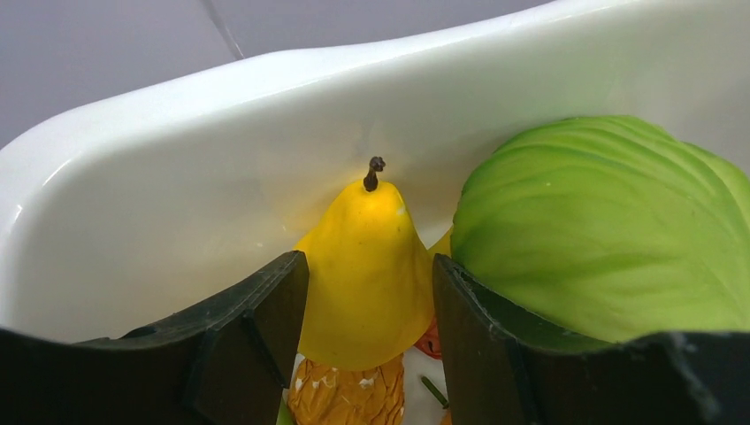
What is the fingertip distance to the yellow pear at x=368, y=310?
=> 1.9 centimeters
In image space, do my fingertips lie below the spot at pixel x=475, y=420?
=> No
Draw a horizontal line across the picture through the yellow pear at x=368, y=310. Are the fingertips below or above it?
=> Above
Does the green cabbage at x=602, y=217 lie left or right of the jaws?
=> Right
